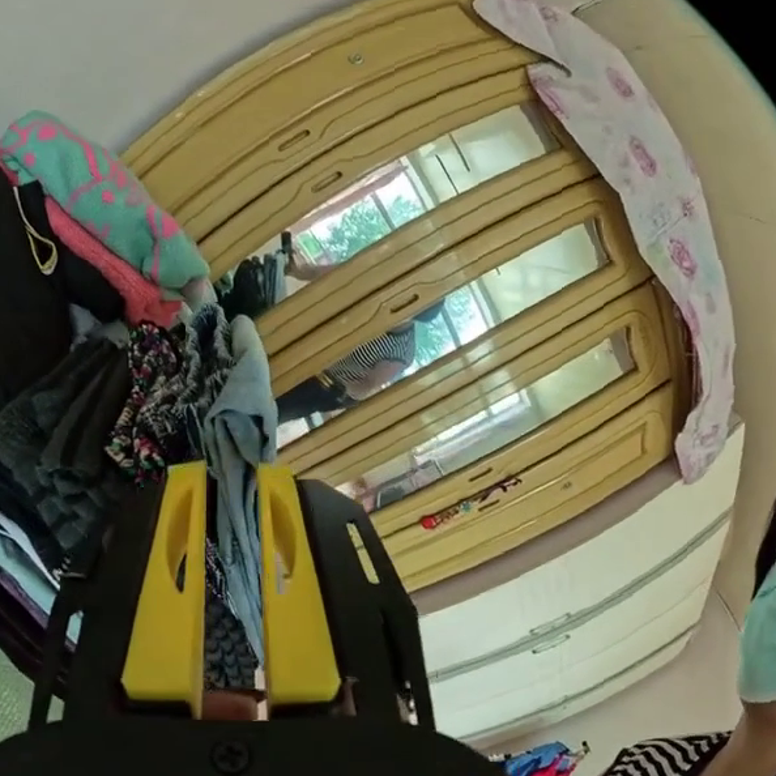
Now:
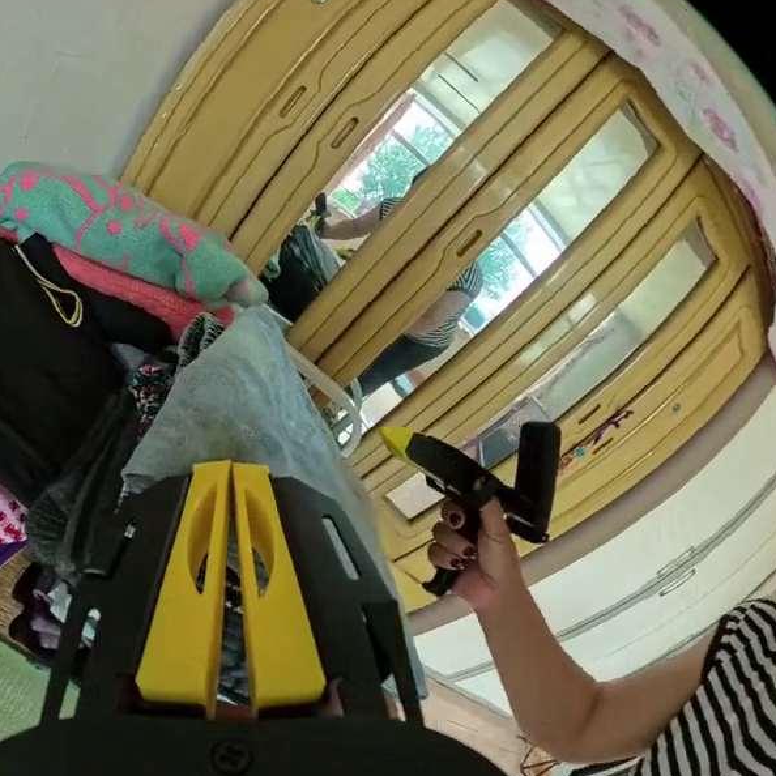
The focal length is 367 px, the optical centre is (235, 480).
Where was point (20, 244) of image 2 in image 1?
[18, 186]
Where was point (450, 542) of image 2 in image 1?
moved
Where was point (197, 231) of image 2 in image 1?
[175, 226]
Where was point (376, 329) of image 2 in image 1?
[299, 362]
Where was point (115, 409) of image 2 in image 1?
[65, 352]
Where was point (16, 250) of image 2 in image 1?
[13, 189]
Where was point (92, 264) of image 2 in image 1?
[74, 224]
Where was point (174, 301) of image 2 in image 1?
[137, 280]
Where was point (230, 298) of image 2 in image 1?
[184, 293]
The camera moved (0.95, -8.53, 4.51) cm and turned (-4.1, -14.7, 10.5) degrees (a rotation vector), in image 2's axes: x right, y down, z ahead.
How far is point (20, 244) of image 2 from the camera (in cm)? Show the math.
Match in image 1: (18, 186)
Lens distortion: too large to triangulate
Depth: about 44.6 cm
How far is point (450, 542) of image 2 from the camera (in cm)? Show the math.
Match in image 1: it moved, so can't triangulate
Depth: about 29.1 cm
